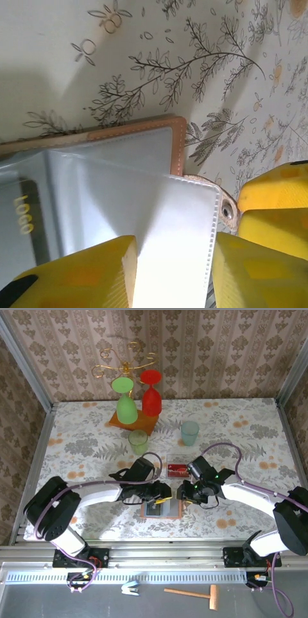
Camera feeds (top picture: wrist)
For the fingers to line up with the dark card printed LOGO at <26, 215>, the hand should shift 5 cm to the left.
